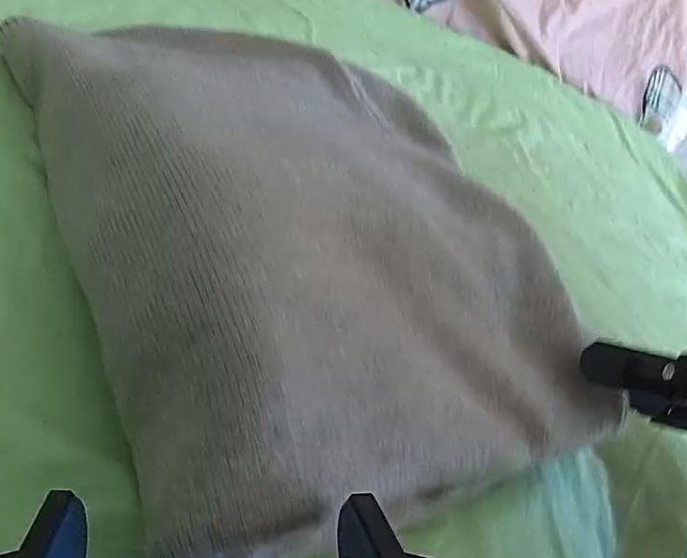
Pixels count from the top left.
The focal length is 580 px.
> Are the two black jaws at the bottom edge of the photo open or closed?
Open, spread apart
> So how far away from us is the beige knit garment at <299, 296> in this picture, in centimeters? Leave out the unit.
17.0
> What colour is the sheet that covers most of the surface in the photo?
The sheet is light green.
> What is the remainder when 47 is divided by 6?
Five
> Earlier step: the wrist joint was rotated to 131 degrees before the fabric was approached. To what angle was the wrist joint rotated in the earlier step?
The wrist joint was rotated to 131 degrees.
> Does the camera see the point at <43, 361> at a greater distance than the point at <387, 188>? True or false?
False.
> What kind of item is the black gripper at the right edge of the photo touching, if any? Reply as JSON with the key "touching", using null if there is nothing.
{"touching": "knit fabric item"}
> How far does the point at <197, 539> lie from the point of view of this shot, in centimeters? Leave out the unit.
11.9
